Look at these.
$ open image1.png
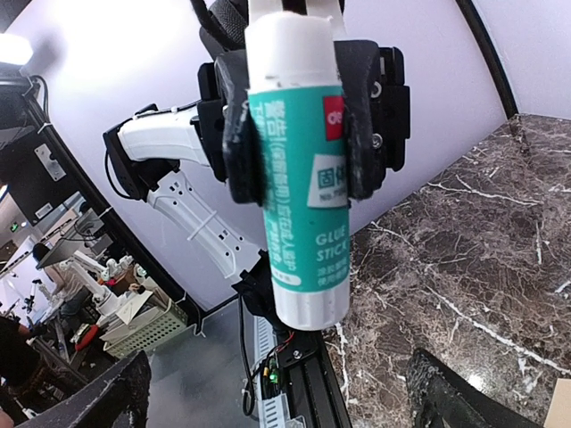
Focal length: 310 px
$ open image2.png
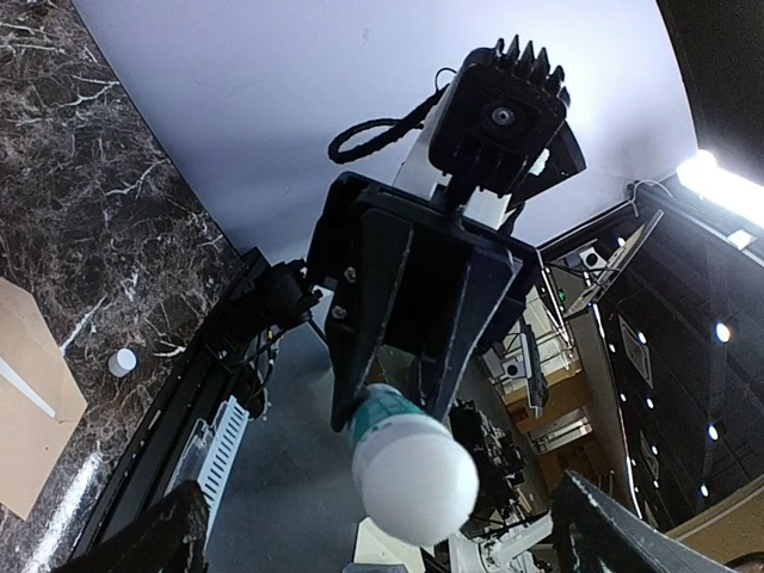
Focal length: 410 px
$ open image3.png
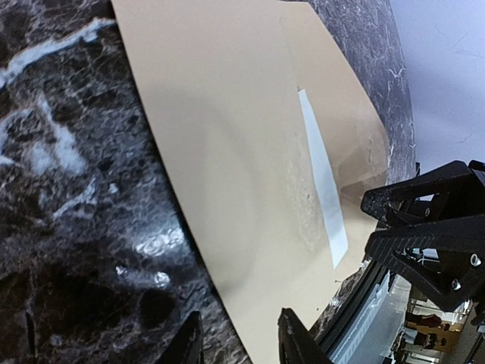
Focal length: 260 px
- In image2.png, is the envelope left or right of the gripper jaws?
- left
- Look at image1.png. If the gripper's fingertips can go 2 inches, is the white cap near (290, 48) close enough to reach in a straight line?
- no
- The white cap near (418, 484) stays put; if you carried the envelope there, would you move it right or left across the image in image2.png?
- right
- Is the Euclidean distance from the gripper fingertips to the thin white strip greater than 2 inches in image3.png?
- yes
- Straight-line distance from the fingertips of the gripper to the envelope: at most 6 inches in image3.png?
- yes
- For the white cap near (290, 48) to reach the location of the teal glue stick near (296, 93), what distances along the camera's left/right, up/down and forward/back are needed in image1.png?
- 0.0 inches right, 0.4 inches down, 0.1 inches forward
